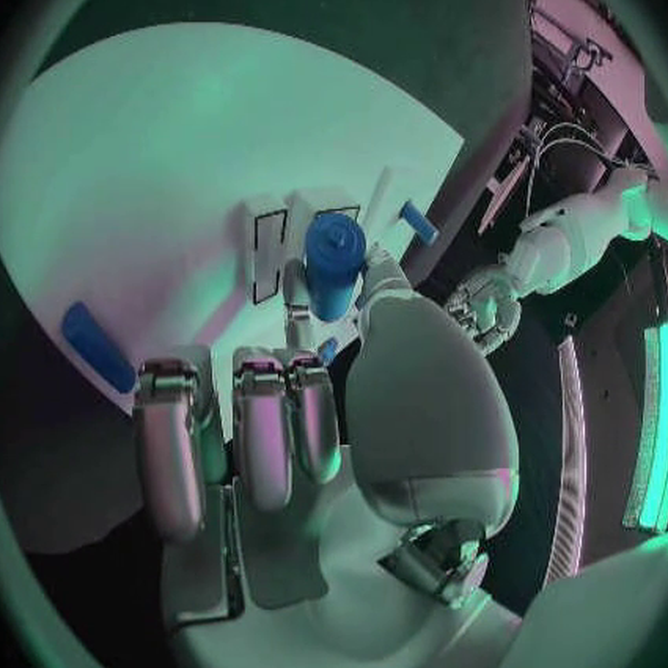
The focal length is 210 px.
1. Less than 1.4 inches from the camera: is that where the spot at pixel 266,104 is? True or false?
False
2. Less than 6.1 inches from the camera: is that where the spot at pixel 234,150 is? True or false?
True
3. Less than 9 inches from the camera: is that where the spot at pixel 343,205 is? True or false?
True
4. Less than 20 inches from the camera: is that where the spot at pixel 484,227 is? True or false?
False
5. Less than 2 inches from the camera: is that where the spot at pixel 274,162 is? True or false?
False
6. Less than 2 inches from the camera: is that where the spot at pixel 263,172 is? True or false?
False
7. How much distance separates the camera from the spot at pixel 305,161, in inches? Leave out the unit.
4.1
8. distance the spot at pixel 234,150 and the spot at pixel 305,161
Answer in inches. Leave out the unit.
1.7
